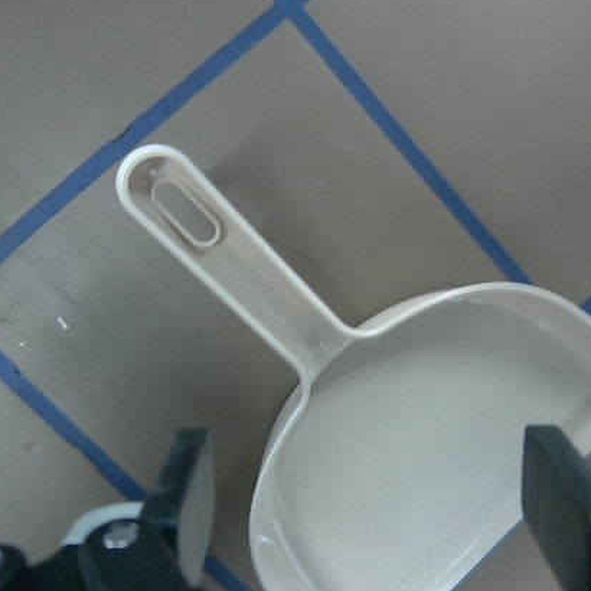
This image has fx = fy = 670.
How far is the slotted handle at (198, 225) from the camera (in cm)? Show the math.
Real span ≈ 14.9 cm
Edges: (128, 155), (329, 356)
Span in pixels = √((329 − 128)² + (356 − 155)²) = 284 px
Distance = focal length × real span ÷ span in pixels = 670 × 14.9 ÷ 284 = 35.2 cm
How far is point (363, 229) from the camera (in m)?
0.369
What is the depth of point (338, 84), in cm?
36.0
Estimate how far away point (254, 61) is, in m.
0.353
